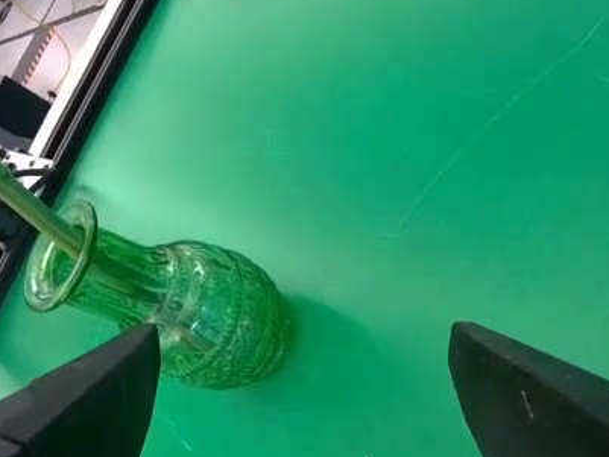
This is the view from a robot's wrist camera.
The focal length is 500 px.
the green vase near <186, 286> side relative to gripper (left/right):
left
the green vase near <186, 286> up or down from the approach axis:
down
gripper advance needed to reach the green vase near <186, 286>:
11.2 centimeters
